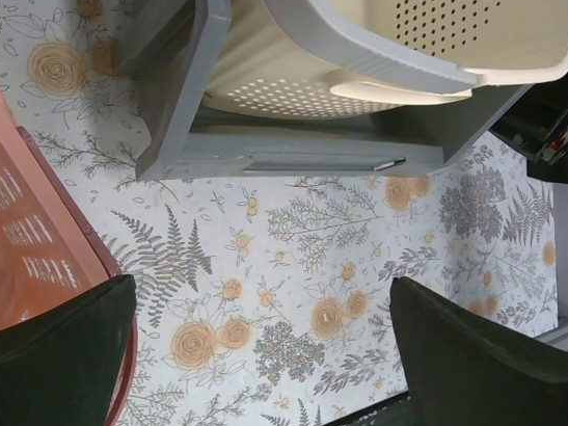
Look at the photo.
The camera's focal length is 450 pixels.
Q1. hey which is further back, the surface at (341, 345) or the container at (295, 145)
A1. the surface at (341, 345)

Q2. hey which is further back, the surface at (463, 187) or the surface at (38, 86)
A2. the surface at (463, 187)

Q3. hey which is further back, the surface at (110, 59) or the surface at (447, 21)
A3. the surface at (447, 21)

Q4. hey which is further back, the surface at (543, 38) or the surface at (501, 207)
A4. the surface at (501, 207)

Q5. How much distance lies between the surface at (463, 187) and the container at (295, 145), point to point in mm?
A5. 347 millimetres

